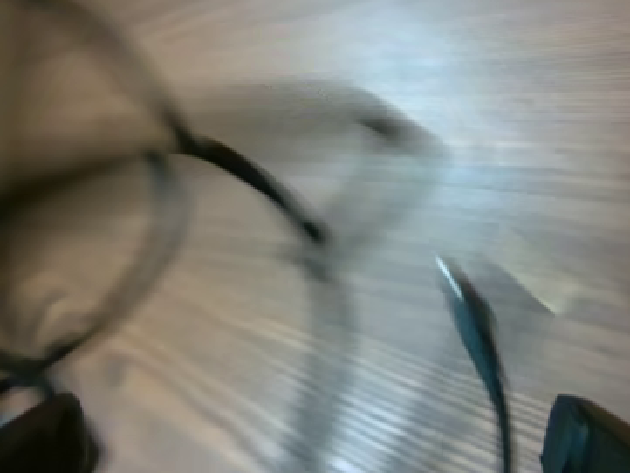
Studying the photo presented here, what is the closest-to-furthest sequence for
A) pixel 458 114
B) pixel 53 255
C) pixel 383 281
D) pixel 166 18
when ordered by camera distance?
pixel 458 114 → pixel 383 281 → pixel 166 18 → pixel 53 255

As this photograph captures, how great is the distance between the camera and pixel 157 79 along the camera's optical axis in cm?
55.4

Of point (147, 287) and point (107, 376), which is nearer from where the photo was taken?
point (147, 287)

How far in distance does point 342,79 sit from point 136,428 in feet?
1.406

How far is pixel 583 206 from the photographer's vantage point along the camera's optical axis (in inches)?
11.38

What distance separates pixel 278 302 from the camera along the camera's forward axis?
1.472 feet

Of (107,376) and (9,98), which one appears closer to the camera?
(107,376)

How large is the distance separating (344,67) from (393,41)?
43 mm

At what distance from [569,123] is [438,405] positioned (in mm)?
184

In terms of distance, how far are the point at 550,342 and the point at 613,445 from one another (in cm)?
24.5

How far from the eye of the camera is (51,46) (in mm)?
722

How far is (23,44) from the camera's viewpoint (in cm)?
78.5

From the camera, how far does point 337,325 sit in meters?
0.408

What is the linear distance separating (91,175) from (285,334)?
1.140ft

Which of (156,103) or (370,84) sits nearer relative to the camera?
(370,84)

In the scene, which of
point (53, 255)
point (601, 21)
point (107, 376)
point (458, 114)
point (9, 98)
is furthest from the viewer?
point (9, 98)

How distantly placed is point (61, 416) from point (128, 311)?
0.548 meters

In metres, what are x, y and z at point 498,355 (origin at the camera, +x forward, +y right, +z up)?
(0.325, 0.105, -0.068)

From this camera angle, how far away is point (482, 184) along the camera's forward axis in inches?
12.85

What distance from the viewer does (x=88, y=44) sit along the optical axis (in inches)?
25.65

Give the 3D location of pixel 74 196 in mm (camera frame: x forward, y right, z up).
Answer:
(688, -291, 49)

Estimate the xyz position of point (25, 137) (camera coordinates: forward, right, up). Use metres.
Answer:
(0.789, -0.404, 0.139)

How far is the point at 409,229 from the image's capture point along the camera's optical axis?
1.188 feet
